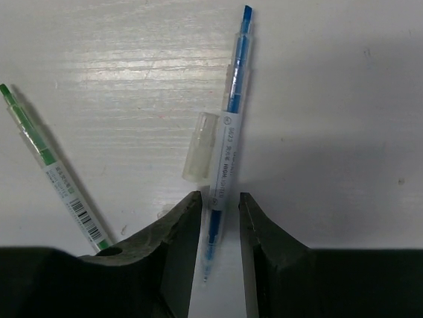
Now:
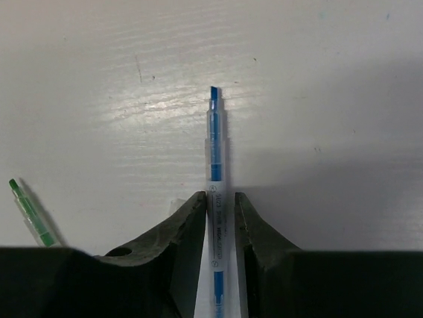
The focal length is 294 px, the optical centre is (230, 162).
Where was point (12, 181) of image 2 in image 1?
[2, 86]
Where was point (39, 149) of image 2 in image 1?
[37, 48]
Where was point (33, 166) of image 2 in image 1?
[29, 69]
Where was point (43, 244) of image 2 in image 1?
[43, 162]
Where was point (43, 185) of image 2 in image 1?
[41, 93]
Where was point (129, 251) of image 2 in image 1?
on the gripper
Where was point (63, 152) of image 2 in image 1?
[67, 52]
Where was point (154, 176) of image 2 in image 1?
[177, 80]
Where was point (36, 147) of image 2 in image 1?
[32, 45]
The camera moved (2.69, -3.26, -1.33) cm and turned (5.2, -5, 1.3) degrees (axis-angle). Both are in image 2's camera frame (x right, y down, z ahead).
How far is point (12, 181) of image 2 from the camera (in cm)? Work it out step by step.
Same point in image 1: (2, 86)
Lens distortion: small
With the camera's turn undone = (2, 86) rotated by (-5.2, 5, -1.3) degrees = (43, 122)
Disparity in y = 122 − 181 = -59 px
Pixels from centre = 122 − 162 = -40 px
Depth = (focal length × move down − pixels from centre × move ahead) ÷ disparity = (294 × (-3.26) − (-40) × (-1.33)) ÷ (-59) = (-958.44 − 53.2) ÷ (-59) = -1011.64 ÷ (-59) = 17.1 cm
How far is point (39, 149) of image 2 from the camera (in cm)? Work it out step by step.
Same point in image 1: (37, 48)
Lens distortion: small
With the camera's turn undone = (37, 48) rotated by (-5.2, 5, -1.3) degrees = (75, 86)
Disparity in y = 86 − 149 = -63 px
Pixels from centre = 86 − 162 = -76 px
Depth = (focal length × move down − pixels from centre × move ahead) ÷ disparity = (294 × (-3.26) − (-76) × (-1.33)) ÷ (-63) = (-958.44 − 101.08) ÷ (-63) = -1059.52 ÷ (-63) = 16.8 cm
